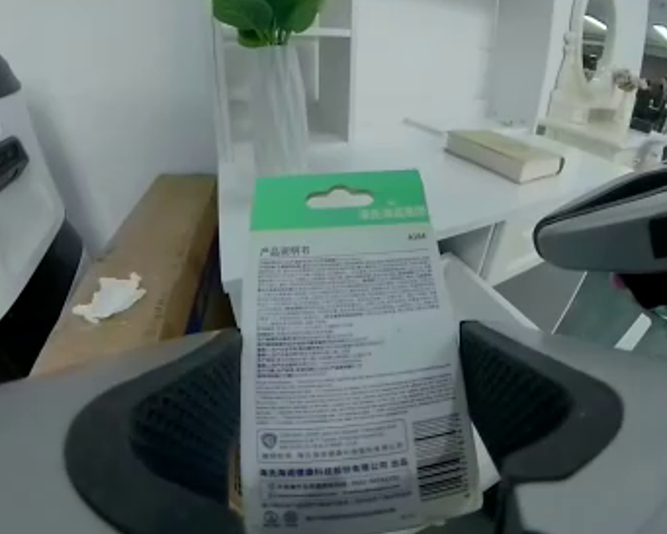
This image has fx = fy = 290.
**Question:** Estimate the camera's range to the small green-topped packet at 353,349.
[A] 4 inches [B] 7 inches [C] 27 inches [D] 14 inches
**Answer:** A

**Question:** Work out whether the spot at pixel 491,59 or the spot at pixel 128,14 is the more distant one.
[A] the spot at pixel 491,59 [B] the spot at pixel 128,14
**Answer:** A

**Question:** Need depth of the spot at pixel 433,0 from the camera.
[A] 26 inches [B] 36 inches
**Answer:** A

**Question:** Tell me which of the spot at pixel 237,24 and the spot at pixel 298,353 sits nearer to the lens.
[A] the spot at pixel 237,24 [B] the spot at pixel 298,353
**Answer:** B

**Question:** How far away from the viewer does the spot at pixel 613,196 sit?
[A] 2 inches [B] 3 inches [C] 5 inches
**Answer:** C

